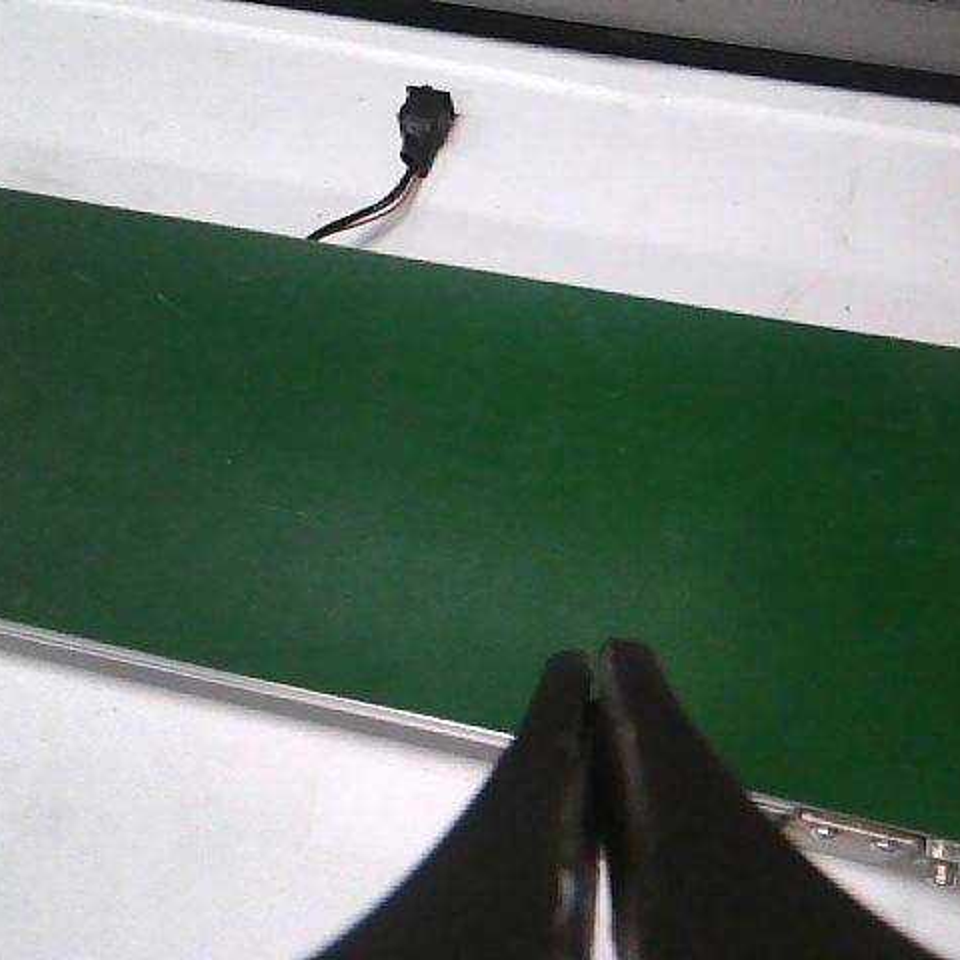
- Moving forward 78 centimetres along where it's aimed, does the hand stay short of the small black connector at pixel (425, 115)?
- no
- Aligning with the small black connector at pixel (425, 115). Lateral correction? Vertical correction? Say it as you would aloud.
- left: eight centimetres, up: six centimetres
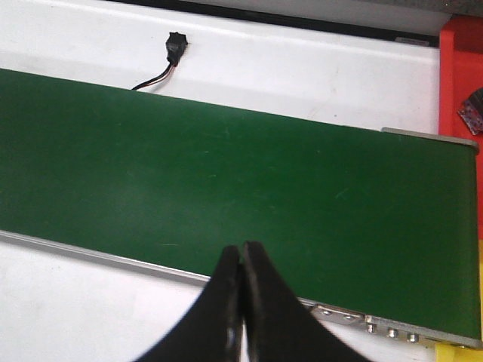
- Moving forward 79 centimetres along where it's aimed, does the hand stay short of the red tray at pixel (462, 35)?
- no
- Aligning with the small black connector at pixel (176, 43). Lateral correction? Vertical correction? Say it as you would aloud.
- left: eight centimetres, up: six centimetres
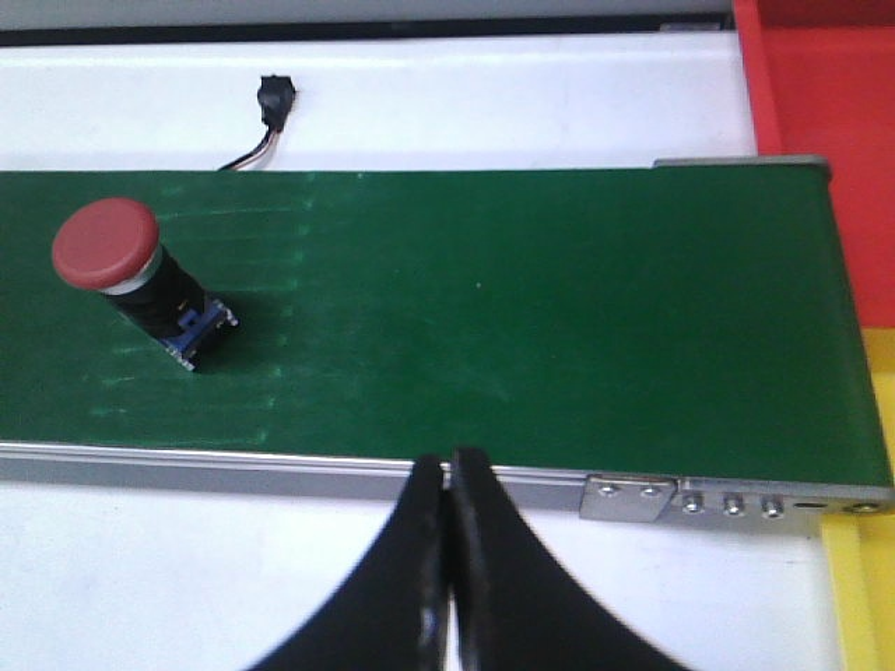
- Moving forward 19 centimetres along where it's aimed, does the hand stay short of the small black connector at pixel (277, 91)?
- yes
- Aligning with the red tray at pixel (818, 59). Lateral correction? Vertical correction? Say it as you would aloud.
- right: twenty-three centimetres, up: seven centimetres
